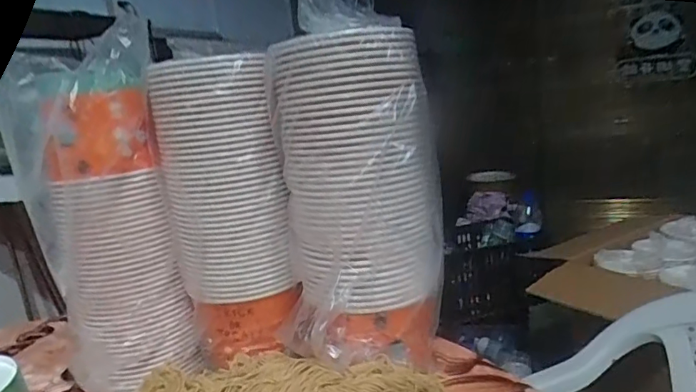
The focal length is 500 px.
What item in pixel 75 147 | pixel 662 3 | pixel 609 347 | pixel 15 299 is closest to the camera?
pixel 75 147

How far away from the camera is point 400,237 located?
0.541 meters

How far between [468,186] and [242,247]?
2.168 m

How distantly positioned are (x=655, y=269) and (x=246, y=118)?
116.2cm

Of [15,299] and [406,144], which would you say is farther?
[15,299]

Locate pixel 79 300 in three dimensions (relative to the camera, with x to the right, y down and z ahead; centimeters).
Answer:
(-35.1, 13.7, 65.5)

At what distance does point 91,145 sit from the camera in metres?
0.587

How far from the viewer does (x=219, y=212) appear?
2.026 ft

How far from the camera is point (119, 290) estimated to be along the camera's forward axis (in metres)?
0.637

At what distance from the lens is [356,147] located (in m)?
0.516

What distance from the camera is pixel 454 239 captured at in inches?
78.04

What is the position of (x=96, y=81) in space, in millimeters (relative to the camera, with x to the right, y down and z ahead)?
(-283, -129, 564)

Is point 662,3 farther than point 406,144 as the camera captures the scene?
Yes

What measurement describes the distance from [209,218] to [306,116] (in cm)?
19.3

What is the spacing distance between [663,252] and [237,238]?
1.238 meters

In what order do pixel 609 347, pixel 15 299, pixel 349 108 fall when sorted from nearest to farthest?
pixel 349 108, pixel 609 347, pixel 15 299

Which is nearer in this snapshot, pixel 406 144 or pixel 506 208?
pixel 406 144

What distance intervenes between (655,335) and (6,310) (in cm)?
144.7

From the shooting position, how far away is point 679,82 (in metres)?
2.456

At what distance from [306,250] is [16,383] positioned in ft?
0.945

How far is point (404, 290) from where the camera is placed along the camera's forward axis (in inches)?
21.82

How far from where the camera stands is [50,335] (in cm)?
89.7

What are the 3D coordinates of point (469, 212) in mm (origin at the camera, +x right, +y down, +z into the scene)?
(613, 85, 2518)
